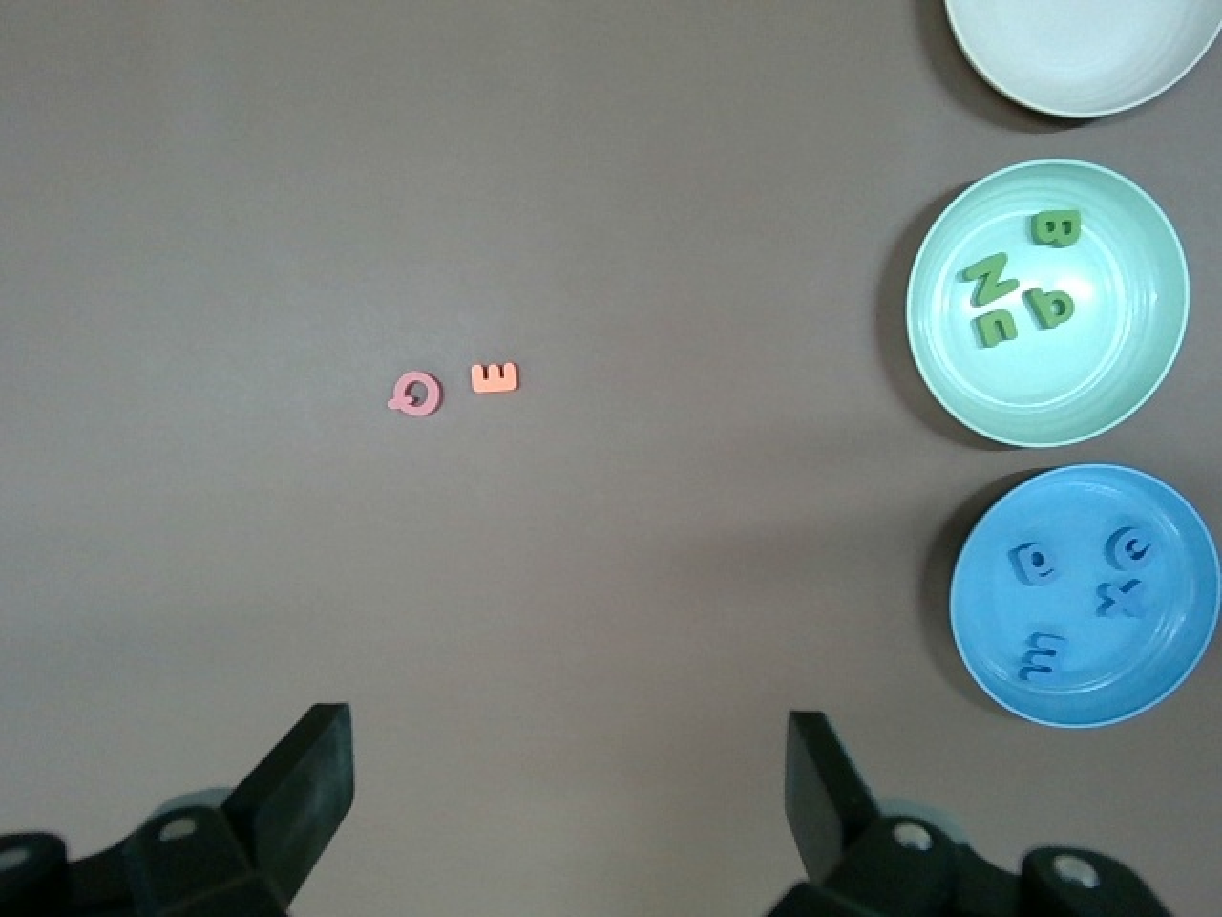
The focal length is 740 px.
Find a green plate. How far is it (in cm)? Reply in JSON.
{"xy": [1127, 373], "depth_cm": 52.9}
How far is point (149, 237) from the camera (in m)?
0.533
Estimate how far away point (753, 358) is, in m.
0.543
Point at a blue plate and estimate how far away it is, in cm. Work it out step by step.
Pixel: (1169, 650)
Edges: (1084, 465), (1084, 726)
Span in pixels = 726 - 465 = 261 px
Physical span ≈ 19.8 cm
Depth = focal length · physical span / span in pixels = 740 · 19.8 / 261 = 56.1 cm
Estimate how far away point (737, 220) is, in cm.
53.2
